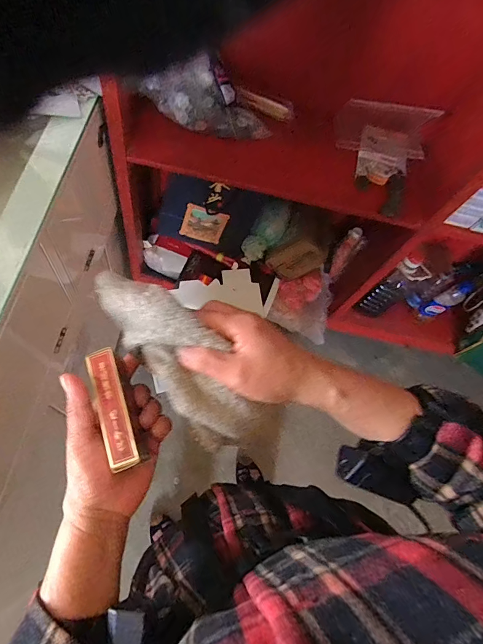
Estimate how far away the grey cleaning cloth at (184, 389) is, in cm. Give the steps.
Edges: (108, 270), (244, 443)
Real span ~ 19.6 cm
Span in the image = sqrt((244 - 108)**2 + (443 - 270)**2) = 220 px
Focal length ~ 370 px
Distance = focal length * real span / span in the image = 370 * 19.6 / 220 = 33.0 cm
